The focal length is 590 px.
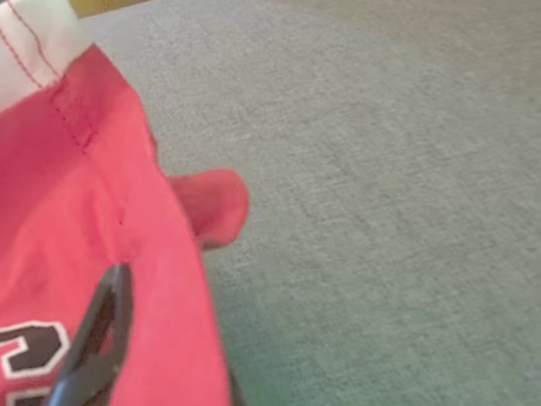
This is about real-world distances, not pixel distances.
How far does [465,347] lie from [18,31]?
0.434 ft

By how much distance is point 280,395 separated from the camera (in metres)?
0.15

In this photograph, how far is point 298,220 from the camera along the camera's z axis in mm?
187

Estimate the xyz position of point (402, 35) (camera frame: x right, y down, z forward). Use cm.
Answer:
(5.3, -7.0, 26.5)

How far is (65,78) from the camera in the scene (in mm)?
118

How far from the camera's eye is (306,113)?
22.5 centimetres

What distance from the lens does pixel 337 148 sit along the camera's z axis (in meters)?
0.21

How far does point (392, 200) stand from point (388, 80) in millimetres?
65

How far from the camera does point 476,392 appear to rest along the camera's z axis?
15.3 cm

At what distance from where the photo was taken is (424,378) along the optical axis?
0.15m

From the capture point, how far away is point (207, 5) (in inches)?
11.67

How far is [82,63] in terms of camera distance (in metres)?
0.12

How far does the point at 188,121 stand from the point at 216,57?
4.7 cm

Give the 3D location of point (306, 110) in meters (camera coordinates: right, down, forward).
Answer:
(0.012, -0.034, 0.226)

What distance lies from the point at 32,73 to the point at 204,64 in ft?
0.46

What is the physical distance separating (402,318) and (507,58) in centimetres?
13.4

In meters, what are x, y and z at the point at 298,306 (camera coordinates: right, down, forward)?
(0.007, 0.029, 0.166)
